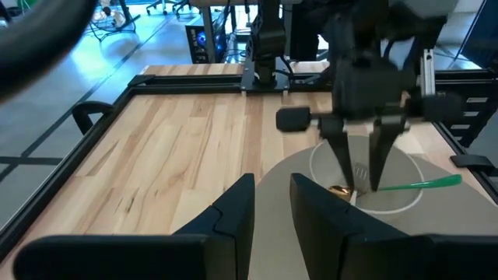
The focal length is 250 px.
Query: Report the distance the bowl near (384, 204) lies ahead of the fingertips along the gripper's heading. Round it.
Result: About 22 cm
Query: The bowl is on the left or the right of the end effector?
Result: Right
